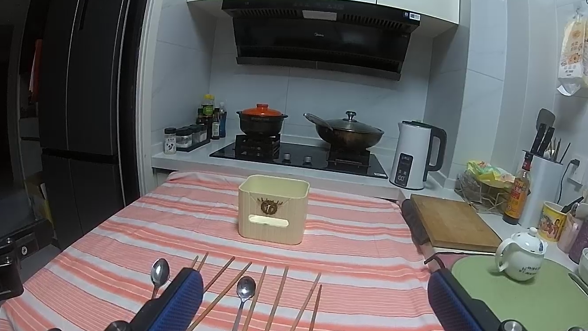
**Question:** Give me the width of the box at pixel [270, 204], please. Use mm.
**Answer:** 161 mm

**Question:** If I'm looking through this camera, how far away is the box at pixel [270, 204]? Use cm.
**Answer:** 61.4 cm

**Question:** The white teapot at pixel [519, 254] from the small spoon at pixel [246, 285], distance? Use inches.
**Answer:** 20.9 in

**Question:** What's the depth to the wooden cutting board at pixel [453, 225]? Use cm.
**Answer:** 65.8 cm

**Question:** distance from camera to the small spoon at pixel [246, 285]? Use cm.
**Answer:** 46.1 cm

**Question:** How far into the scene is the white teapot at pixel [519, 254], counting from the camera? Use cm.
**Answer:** 41.3 cm

